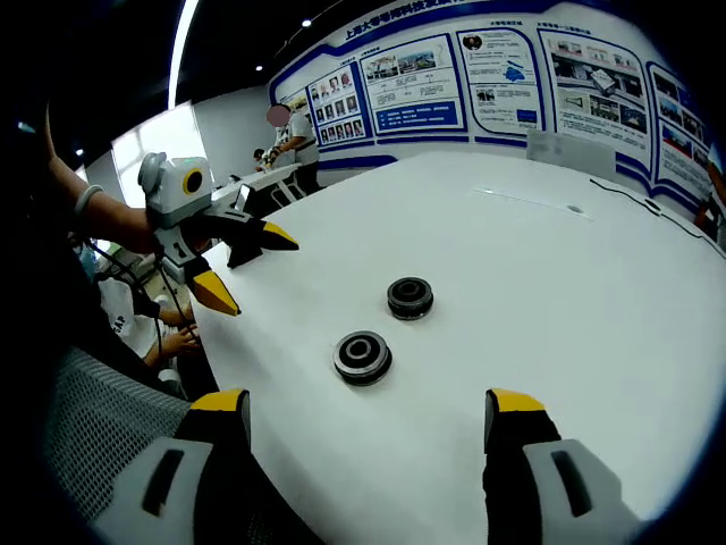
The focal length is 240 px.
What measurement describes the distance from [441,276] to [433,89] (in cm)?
242.8

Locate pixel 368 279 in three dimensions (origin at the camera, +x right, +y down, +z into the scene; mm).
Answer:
(1, -1, 279)

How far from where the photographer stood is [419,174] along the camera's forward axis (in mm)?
678

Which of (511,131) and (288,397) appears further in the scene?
(511,131)

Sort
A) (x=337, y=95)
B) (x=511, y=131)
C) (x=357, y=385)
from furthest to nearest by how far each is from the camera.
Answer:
1. (x=337, y=95)
2. (x=511, y=131)
3. (x=357, y=385)

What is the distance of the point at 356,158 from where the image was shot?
2.968m

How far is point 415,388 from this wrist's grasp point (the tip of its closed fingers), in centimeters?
4.9

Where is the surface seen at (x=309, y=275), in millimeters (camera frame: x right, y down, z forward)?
(-78, -7, 314)

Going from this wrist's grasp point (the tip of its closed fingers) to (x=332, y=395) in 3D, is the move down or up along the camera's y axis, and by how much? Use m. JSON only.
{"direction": "down", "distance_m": 0.026}

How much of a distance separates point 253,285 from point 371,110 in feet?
9.423

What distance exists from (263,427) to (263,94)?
16.446 feet

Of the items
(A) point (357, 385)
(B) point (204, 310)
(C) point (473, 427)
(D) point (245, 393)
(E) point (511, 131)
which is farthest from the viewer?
(E) point (511, 131)

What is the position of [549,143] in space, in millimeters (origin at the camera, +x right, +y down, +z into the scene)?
(756, -569, 659)

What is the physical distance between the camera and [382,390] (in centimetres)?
16.4

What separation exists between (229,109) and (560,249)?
4.848 m

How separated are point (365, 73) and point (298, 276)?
2.948 metres

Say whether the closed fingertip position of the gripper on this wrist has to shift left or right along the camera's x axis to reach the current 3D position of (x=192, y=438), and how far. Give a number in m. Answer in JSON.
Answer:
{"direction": "left", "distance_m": 0.070}

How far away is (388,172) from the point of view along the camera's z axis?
77.3 centimetres

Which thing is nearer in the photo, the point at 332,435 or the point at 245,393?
the point at 245,393

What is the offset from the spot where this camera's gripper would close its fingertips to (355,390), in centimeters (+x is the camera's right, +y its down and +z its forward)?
(-1.3, 2.1, 4.2)

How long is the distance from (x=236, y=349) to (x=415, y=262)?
23.0 cm

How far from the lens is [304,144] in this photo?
82.07 inches

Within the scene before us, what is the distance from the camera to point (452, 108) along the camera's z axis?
5.758 ft

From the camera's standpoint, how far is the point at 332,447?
0.131 m

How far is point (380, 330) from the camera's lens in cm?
21.2

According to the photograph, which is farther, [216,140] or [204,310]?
[216,140]

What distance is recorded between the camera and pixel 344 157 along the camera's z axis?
311.7 cm
